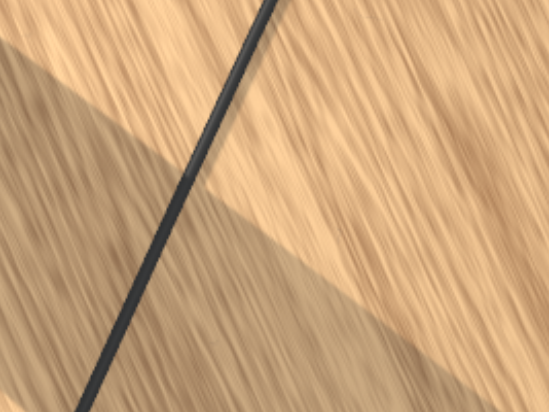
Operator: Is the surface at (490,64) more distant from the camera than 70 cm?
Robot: No
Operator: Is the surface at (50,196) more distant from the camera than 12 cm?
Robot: Yes
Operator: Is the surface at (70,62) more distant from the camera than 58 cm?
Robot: No
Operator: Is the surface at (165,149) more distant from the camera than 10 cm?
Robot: Yes
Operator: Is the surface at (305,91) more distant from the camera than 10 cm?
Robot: Yes
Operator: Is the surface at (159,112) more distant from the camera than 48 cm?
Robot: No
